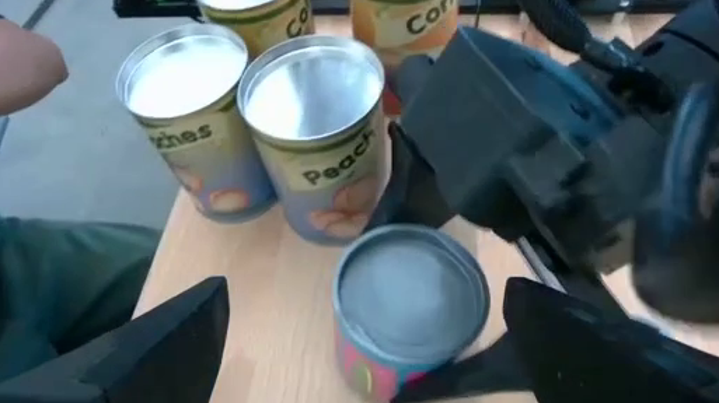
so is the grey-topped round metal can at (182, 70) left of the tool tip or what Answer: Yes.
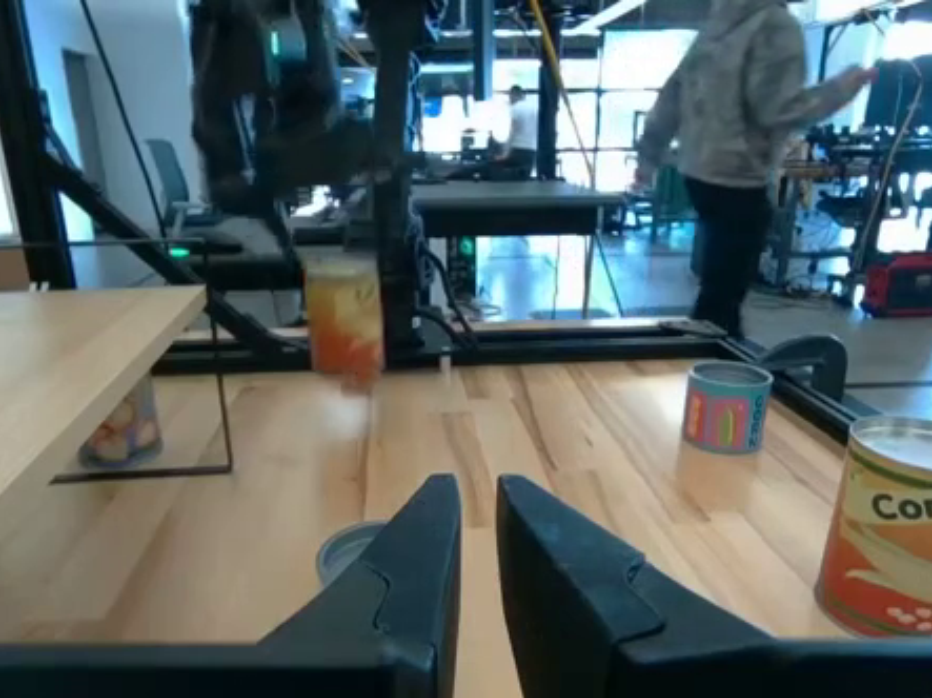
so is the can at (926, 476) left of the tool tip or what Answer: No.
